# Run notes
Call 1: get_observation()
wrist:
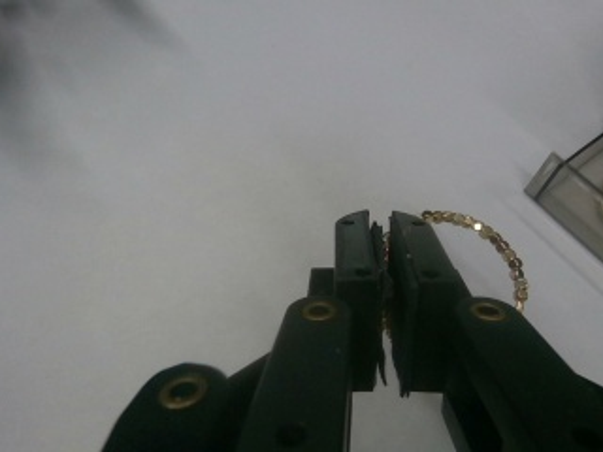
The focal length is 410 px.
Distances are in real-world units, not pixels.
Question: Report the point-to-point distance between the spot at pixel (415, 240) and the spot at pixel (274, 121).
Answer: About 15.1 centimeters.

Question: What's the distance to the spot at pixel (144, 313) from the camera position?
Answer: About 17.1 centimeters.

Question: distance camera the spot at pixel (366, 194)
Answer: About 19.4 centimeters.

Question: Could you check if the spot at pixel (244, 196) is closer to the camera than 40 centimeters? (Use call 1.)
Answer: Yes.

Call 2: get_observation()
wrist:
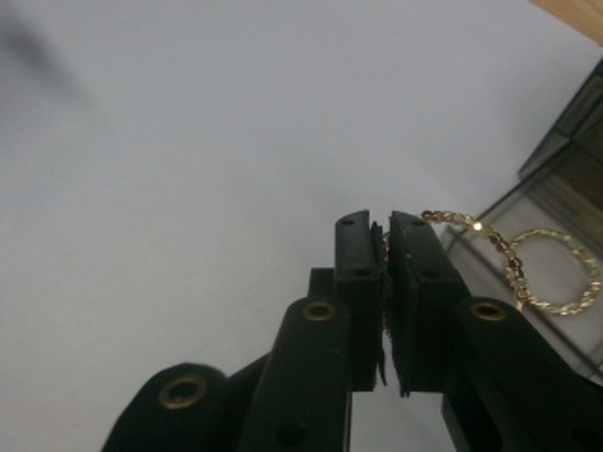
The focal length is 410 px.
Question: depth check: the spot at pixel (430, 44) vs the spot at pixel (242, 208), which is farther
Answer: The spot at pixel (430, 44).

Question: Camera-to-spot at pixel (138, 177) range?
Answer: About 22.2 centimeters.

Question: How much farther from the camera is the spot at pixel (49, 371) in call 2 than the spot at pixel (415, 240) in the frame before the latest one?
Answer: 8.7 centimeters.

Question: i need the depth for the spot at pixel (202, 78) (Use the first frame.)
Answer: About 23.9 centimeters.

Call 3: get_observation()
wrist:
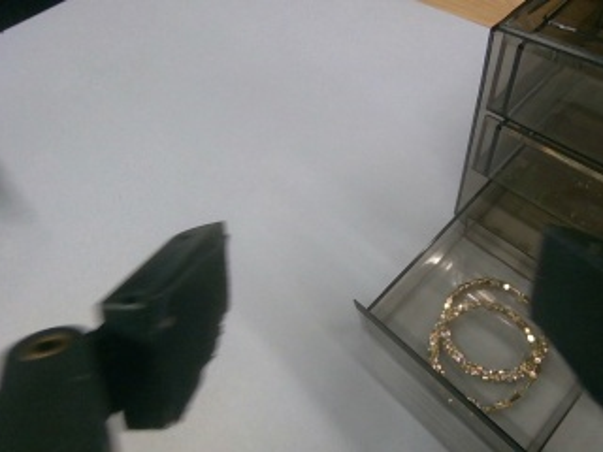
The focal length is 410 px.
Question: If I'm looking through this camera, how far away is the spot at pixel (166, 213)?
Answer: About 24.3 centimeters.

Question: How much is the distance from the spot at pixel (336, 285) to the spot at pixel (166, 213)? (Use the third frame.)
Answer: About 11.1 centimeters.

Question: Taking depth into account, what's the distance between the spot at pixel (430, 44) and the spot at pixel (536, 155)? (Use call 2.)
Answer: About 12.4 centimeters.

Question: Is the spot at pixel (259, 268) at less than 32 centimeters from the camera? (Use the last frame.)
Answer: Yes.

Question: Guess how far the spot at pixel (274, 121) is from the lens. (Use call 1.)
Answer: About 22.0 centimeters.

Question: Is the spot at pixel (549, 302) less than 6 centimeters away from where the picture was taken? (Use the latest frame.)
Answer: No.

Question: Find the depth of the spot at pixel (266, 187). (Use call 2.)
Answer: About 21.7 centimeters.

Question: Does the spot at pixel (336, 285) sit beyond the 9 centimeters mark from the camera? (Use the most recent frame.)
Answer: Yes.

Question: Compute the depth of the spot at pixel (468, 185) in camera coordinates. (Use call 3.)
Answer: About 17.6 centimeters.

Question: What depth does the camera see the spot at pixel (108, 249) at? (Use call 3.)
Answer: About 23.7 centimeters.

